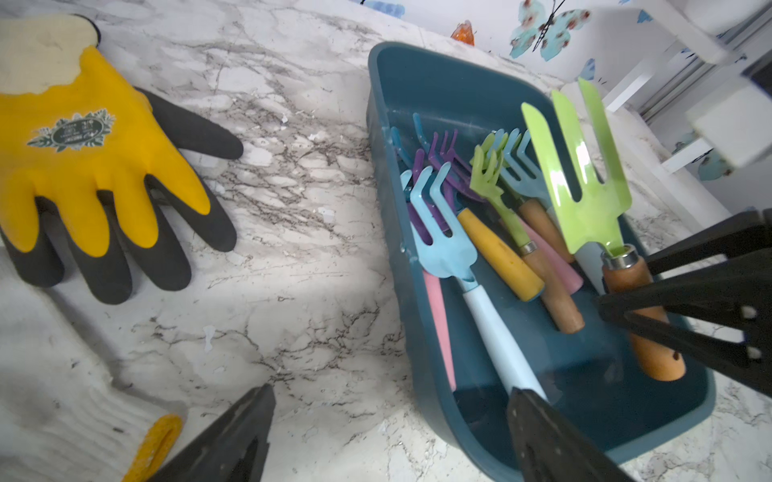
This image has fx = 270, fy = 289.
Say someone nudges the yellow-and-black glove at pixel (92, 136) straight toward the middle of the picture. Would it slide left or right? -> Right
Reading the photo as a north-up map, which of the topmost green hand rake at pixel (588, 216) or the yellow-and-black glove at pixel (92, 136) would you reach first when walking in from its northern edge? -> The yellow-and-black glove
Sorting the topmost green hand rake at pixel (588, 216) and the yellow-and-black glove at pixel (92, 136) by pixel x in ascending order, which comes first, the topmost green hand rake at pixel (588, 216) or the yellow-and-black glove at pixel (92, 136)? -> The yellow-and-black glove
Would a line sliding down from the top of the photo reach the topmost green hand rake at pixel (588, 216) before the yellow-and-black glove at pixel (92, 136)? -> No
